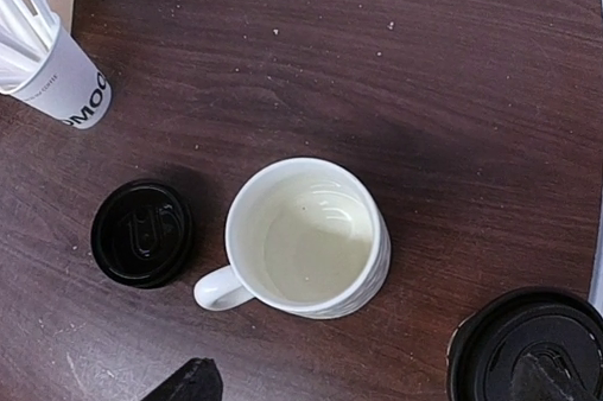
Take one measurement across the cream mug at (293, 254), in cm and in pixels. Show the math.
Physical size ≈ 9.0 cm
Edges: (289, 313), (301, 158)
Size in the image = √((301 − 289)² + (313 − 158)²) = 155 px
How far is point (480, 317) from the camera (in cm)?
17.6
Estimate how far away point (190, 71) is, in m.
0.369
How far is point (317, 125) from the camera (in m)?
0.338
